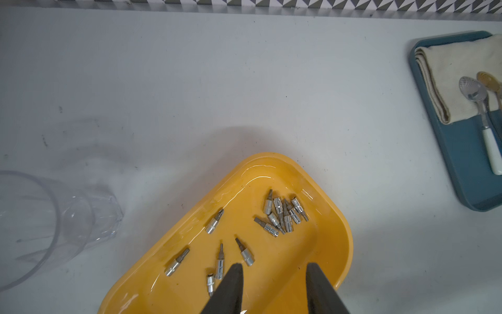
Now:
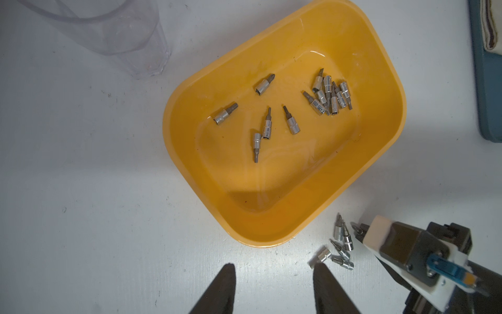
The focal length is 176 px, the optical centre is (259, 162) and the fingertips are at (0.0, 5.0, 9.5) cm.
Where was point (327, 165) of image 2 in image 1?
[291, 284]
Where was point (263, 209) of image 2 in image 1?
out of view
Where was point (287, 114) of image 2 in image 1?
[240, 246]
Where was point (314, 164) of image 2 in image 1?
[277, 285]
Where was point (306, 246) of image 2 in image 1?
out of view
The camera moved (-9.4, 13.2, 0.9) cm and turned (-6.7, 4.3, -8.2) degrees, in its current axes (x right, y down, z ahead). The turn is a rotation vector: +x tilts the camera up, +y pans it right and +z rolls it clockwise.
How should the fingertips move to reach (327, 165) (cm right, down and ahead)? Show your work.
Match in image 1: (291, 284)
Lens distortion: small
Corrected for the turn = (291, 284) rotated by (6.7, -4.3, 8.2) degrees = (261, 257)
Disparity in y = 257 - 165 = 92 px
Pixels from centre = 257 - 162 = 95 px
Depth = (focal length × move down - pixels from centre × move ahead) / disparity = (176 × 13.2 - 95 × 0.9) / 92 = (2323.2 - 85.5) / 92 = 2237.7 / 92 = 24.3 cm
Right of the camera = (x - centre x) × depth / focal length = (327 - 259) × 24.3 / 176 = 9.4 cm
Down from the camera = (y - centre y) × depth / focal length = (165 - 162) × 24.3 / 176 = 0.4 cm
From the fingertips = (right, down, depth) - fingertips = (9.4, 0.4, 24.3) - (0.0, 5.0, 9.5) = (9.4, -4.6, 14.8) cm
If I closed now, would that point be between the fingertips? no
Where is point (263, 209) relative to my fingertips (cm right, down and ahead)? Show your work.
Match in image 1: out of view, so can't triangulate
Depth ≈ 22.8 cm
Right of the camera ≈ 0.5 cm
Down from the camera ≈ 5.7 cm
From the fingertips = (right, down, depth) - fingertips = (0.5, 5.7, 22.8) - (0.0, 5.0, 9.5) = (0.5, 0.7, 13.3) cm
If I closed now, would that point be between the fingertips? no
